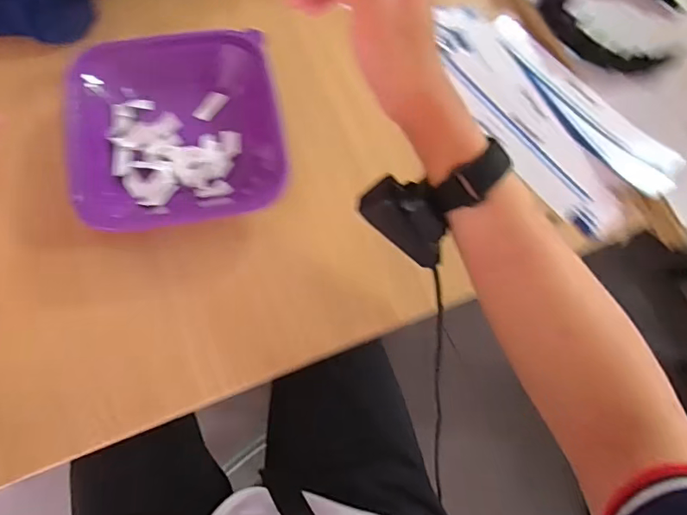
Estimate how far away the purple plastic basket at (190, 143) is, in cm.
43.7
